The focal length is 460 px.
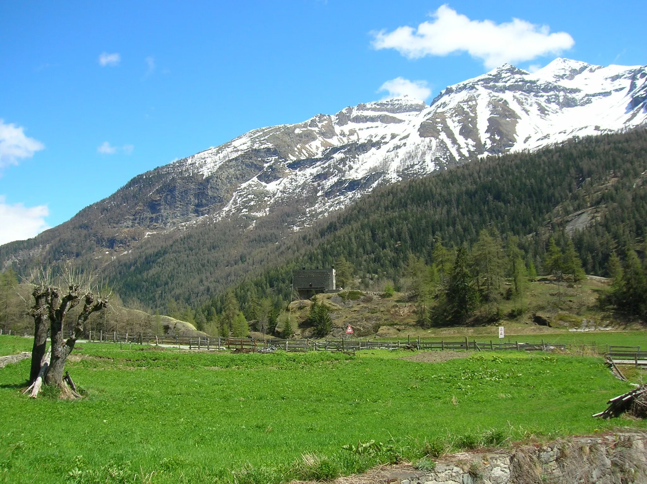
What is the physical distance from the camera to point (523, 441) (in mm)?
10695

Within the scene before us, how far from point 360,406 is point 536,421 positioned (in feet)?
26.0

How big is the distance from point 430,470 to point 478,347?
4148 centimetres

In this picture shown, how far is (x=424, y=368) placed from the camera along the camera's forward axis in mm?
33000

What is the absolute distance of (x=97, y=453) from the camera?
11.8 metres

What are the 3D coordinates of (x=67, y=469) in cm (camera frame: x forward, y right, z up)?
(992, -558, -496)

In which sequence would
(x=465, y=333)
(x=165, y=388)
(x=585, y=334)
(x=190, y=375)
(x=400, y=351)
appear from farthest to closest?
(x=465, y=333) > (x=585, y=334) > (x=400, y=351) > (x=190, y=375) > (x=165, y=388)

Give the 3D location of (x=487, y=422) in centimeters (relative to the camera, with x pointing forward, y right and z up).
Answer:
(1675, 604, -663)

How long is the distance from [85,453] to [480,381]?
74.4 ft

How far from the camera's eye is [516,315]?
79.9 meters

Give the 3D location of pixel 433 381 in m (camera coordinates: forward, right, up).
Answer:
(28.08, 6.76, -8.57)

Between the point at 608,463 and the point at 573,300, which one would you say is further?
the point at 573,300

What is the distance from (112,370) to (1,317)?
50.4 meters

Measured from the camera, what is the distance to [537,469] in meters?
10.1

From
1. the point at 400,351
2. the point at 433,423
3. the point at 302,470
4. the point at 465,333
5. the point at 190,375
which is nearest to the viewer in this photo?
the point at 302,470

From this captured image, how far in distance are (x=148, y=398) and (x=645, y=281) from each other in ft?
255

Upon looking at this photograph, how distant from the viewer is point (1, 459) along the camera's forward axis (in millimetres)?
10375

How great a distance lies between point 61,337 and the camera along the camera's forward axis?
73.4 ft

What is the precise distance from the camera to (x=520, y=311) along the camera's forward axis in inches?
3140

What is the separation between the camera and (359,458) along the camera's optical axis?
9.86 metres

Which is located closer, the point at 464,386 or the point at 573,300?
the point at 464,386

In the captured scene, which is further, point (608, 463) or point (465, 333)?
point (465, 333)

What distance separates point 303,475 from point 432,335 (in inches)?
2881
